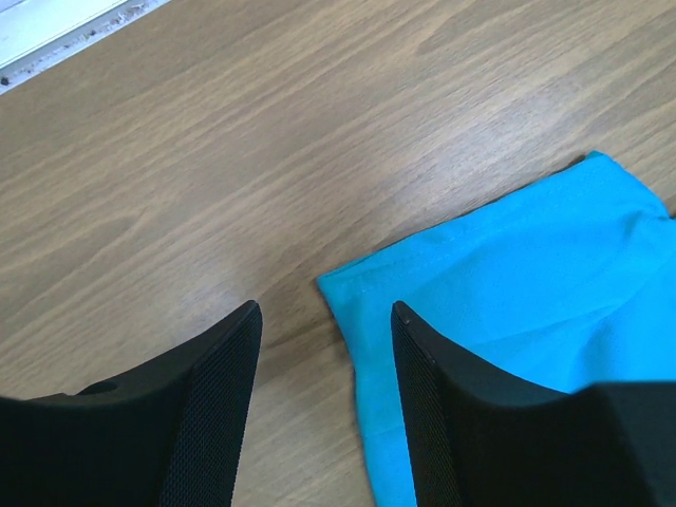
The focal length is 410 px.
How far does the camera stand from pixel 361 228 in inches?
7.47

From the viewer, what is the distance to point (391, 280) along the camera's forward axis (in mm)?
189

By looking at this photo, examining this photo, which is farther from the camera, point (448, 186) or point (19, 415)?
point (448, 186)

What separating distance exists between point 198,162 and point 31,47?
0.086 m

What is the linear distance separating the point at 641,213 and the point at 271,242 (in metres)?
0.168

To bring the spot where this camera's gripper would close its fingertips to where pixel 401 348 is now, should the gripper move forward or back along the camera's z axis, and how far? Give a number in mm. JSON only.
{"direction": "back", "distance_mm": 21}

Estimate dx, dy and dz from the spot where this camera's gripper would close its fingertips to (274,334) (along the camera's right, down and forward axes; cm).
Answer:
(-2.5, 1.8, 4.0)

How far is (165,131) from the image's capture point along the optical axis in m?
0.180

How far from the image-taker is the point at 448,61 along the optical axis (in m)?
0.188

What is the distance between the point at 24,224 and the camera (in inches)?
7.02

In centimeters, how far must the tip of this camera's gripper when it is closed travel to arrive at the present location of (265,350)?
5.6

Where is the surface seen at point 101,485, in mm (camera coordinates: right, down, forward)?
(-34, 32, 58)

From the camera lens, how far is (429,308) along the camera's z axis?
0.627 feet

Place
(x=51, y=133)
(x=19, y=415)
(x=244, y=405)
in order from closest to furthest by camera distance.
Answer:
(x=19, y=415) < (x=244, y=405) < (x=51, y=133)

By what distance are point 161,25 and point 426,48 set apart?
11.7cm

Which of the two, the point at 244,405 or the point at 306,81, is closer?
the point at 244,405

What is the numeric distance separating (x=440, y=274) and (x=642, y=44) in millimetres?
146

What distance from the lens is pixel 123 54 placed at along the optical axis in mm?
177

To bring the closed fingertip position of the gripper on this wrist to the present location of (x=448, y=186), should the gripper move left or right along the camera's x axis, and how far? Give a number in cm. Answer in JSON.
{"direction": "right", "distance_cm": 5.6}

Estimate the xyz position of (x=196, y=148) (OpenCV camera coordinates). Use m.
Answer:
(-0.064, -0.049, 0.182)

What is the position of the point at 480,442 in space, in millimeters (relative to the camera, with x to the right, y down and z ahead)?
(19, 26, 57)

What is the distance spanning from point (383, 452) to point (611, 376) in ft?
0.377

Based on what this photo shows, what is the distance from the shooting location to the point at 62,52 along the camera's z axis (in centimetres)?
17.9

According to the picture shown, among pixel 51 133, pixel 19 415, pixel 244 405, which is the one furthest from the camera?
pixel 51 133

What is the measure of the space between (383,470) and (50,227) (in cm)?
18.8

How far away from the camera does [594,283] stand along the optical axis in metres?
0.193

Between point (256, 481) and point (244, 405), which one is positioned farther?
point (256, 481)
